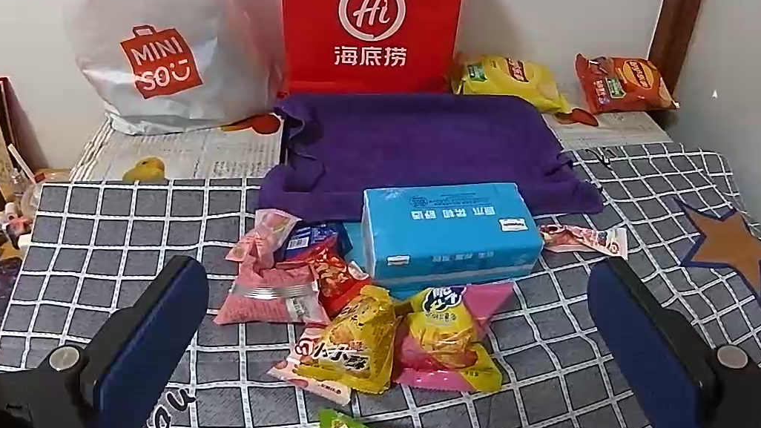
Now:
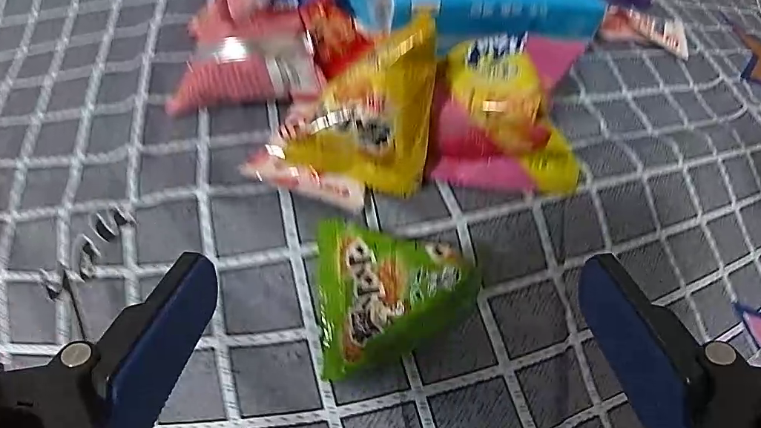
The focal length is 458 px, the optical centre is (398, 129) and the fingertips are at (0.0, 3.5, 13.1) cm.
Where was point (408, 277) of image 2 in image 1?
out of view
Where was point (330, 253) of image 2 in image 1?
out of view
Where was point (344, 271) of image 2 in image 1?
out of view
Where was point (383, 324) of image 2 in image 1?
out of view
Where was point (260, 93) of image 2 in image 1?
[282, 320]
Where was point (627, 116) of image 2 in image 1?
[559, 323]
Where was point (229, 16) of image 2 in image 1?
[258, 264]
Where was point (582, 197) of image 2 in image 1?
[506, 393]
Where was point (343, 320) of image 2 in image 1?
out of view
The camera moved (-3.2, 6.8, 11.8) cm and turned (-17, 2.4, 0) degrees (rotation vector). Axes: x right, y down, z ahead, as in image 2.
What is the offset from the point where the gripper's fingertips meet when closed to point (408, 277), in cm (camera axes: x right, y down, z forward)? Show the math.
Match in image 1: out of view, so can't triangulate
Estimated depth ≈ 16.3 cm
Right of the camera ≈ 0.3 cm
Down from the camera ≈ 5.5 cm
Offset = (right, down, depth) - fingertips = (0.3, 5.5, 16.3) - (0.0, 3.5, 13.1) = (0.3, 2.0, 3.2) cm
Is that point where the fingertips would close? no
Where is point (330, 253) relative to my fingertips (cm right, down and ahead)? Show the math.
Match in image 1: out of view, so can't triangulate
Estimated depth ≈ 18.6 cm
Right of the camera ≈ -2.9 cm
Down from the camera ≈ 5.2 cm
Offset = (right, down, depth) - fingertips = (-2.9, 5.2, 18.6) - (0.0, 3.5, 13.1) = (-2.9, 1.7, 5.5) cm
Is that point where the fingertips would close? no
